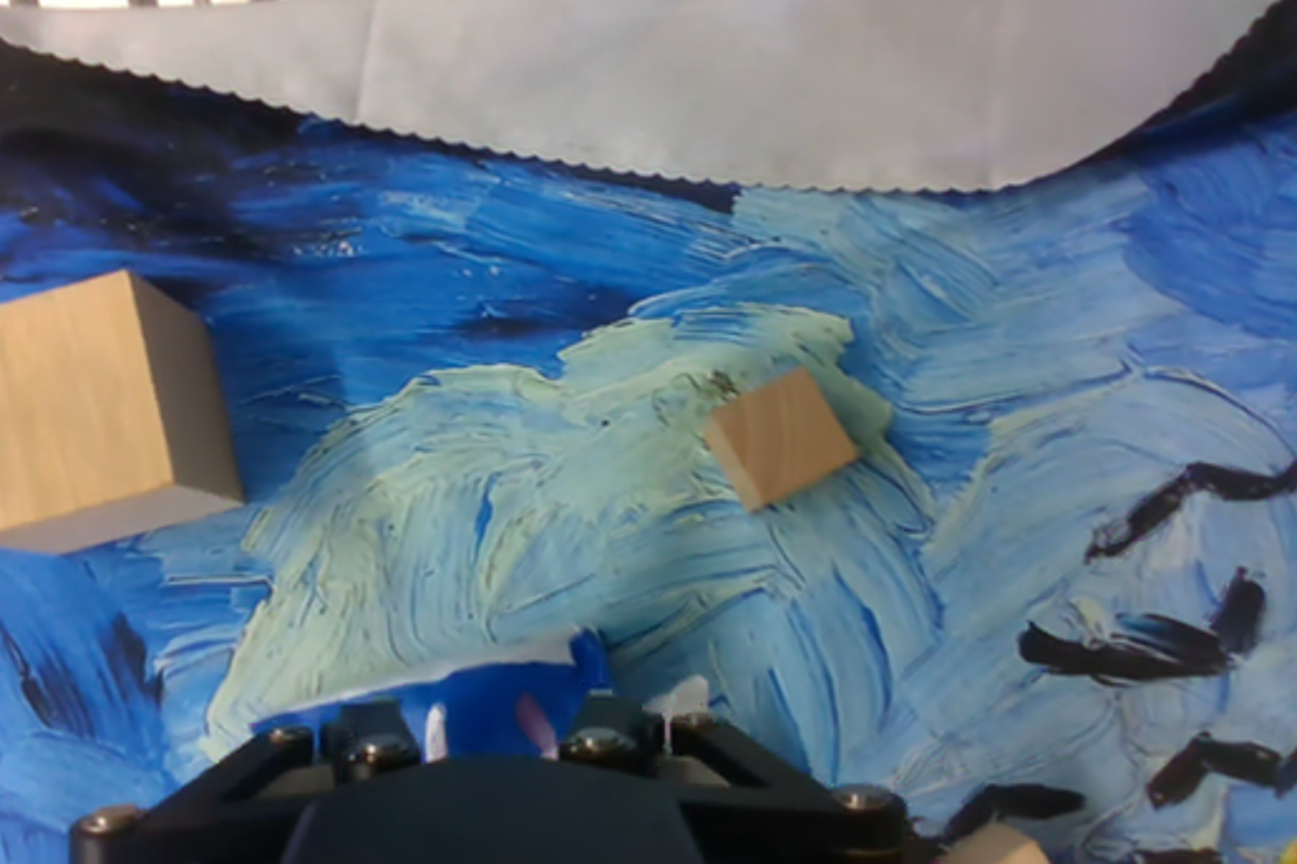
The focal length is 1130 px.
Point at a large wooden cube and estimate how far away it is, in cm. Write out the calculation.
Pixel: (84, 439)
Edges: (47, 294), (104, 539)
Apparent span = √((104 − 47)² + (539 − 294)²) = 252 px
True span ≈ 7.0 cm
Depth = focal length × true span ÷ apparent span = 1130 × 7.0 ÷ 252 = 31.4 cm
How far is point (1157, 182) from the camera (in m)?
0.342
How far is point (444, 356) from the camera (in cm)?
34.6
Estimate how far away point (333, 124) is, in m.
0.363
